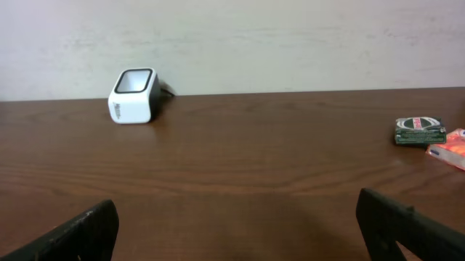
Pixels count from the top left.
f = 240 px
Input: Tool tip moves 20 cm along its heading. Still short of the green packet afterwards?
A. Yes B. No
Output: A.
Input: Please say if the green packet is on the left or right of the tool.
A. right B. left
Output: A.
